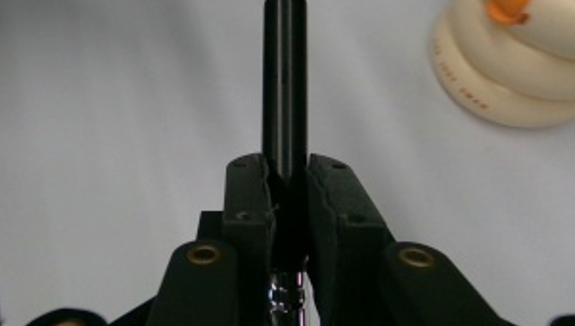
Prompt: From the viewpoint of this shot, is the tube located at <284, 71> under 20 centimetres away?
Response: yes

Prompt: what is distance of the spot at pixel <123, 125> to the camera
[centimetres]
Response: 26.0 centimetres

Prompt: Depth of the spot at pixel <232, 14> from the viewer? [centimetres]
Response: 29.4 centimetres

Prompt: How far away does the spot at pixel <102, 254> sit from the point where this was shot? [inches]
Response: 9.1 inches

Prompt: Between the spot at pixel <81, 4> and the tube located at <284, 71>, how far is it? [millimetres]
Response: 272 millimetres

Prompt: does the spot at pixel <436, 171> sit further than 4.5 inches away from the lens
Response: yes

